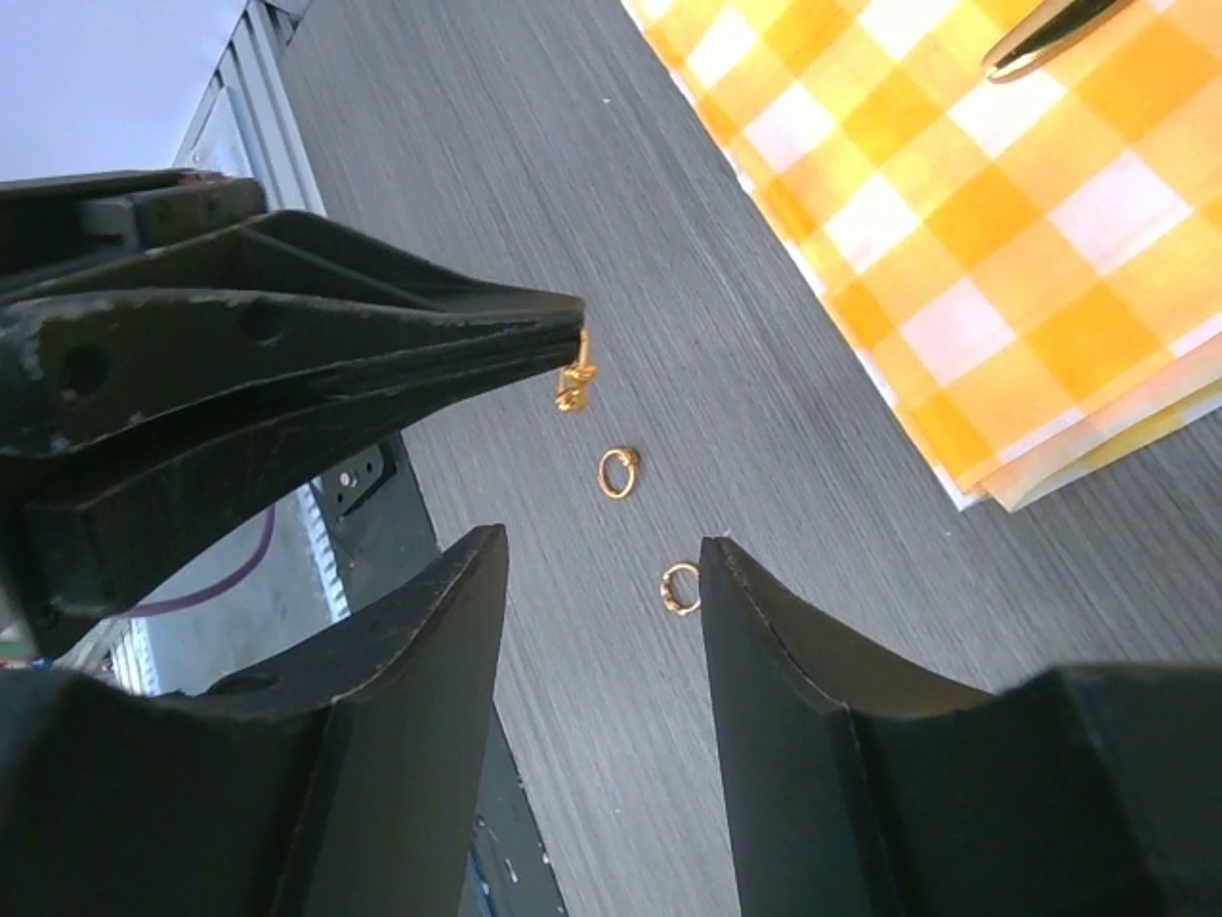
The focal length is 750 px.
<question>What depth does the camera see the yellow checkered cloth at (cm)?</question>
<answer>22.3</answer>
